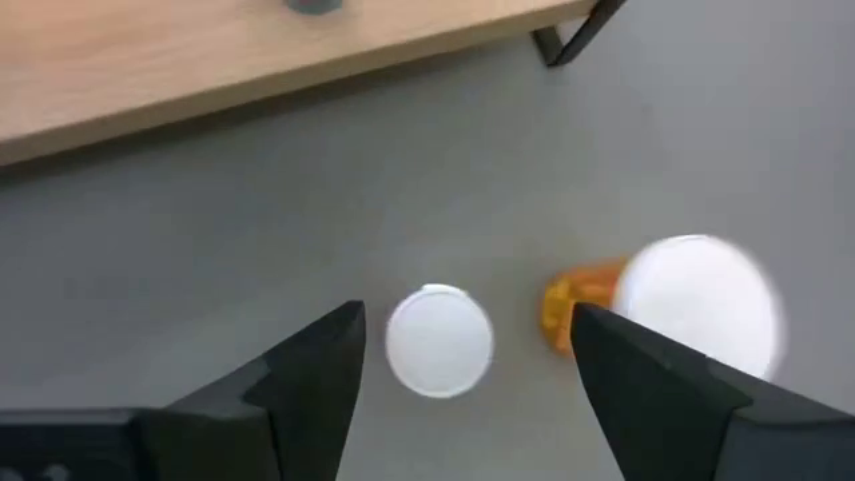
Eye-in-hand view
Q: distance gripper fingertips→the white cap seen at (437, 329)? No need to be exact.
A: 1 cm
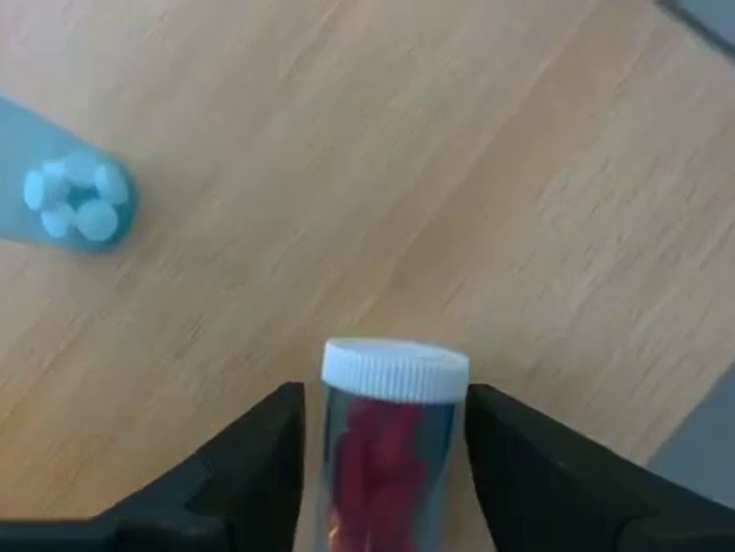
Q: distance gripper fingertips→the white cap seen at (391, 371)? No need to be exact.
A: 2 cm
